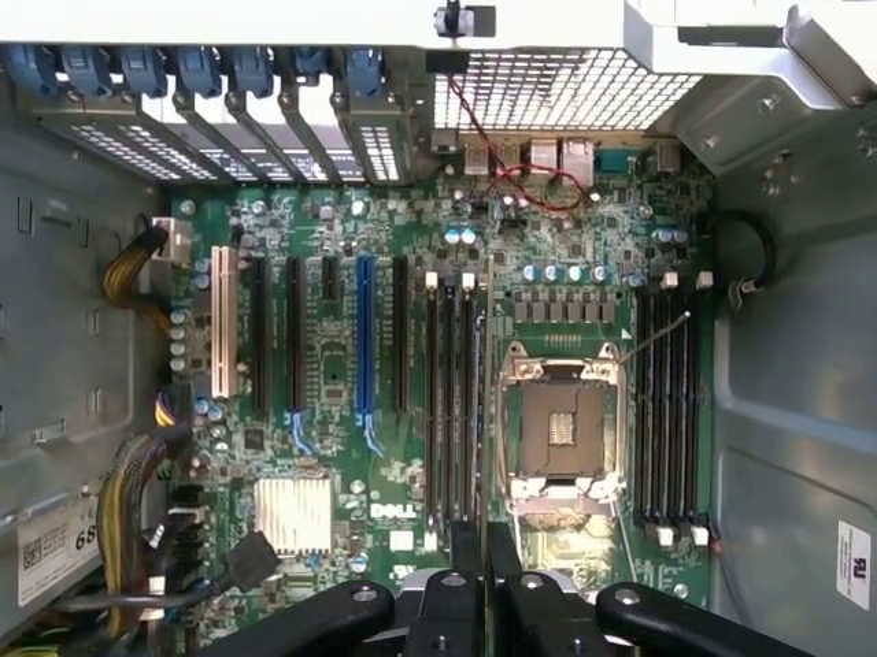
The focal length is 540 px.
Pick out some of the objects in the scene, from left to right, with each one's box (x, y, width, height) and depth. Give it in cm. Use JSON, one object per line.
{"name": "black cable connector", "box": [53, 532, 227, 81], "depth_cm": 27.2}
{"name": "black yellow cable bundle", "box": [58, 423, 134, 234], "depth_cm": 24.1}
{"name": "black yellow cable bundle", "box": [103, 226, 68, 108], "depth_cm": 24.9}
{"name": "green motherboard", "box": [170, 151, 543, 492], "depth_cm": 31.2}
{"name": "metal CPU socket", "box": [518, 381, 88, 98], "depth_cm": 32.2}

